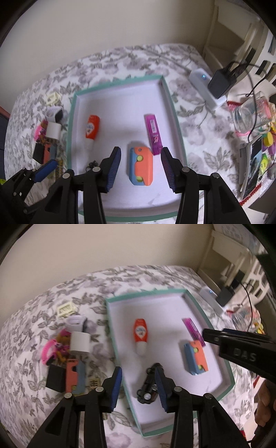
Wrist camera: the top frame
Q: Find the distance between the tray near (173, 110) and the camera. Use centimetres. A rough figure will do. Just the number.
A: 20
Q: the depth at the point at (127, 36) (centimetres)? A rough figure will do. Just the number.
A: 31
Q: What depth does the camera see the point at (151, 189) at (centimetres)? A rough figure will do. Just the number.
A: 17
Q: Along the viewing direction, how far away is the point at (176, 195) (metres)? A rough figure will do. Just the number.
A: 0.16
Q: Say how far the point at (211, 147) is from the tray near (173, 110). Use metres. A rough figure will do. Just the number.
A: 0.12
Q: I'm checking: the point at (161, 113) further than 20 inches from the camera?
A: No
